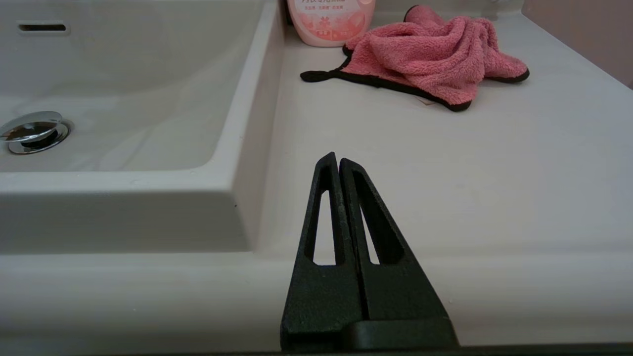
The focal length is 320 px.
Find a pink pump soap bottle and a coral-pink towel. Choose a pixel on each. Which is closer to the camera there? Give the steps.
Pink pump soap bottle: pixel (330, 20), depth ≈ 38.2 cm
Coral-pink towel: pixel (430, 54), depth ≈ 29.8 cm
Comparison: 29.8 < 38.2
Answer: coral-pink towel
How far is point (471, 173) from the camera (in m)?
0.243
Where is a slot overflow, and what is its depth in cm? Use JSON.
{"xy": [42, 27], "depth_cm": 39.8}
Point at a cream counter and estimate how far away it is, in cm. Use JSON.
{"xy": [445, 162], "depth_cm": 25.2}
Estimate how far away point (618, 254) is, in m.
0.188
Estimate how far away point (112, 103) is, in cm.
42.4
